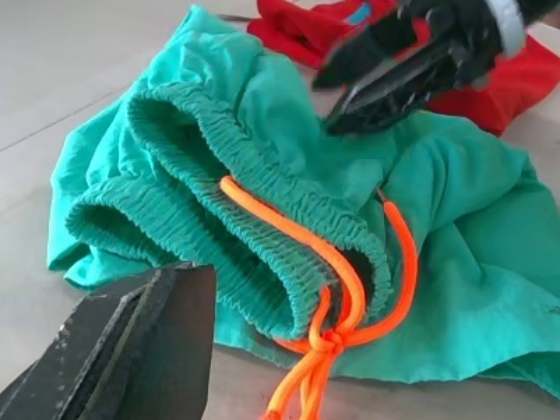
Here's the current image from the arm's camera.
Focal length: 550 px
Say the depth of point column 366, row 155.
=> 0.243 m.
is point column 421, row 131 more distant from the lens than point column 415, row 253
=> Yes.
How far does the camera sit from point column 525, row 163?
=> 0.270 m.
Of point column 99, row 137 and point column 69, row 380, which is a longer way from the camera?
=> Point column 99, row 137.
Compute the depth of point column 200, row 103 in camera coordinates.
=> 0.193 m.
How far does point column 421, row 131 sit from point column 366, row 155?
=> 0.038 m.
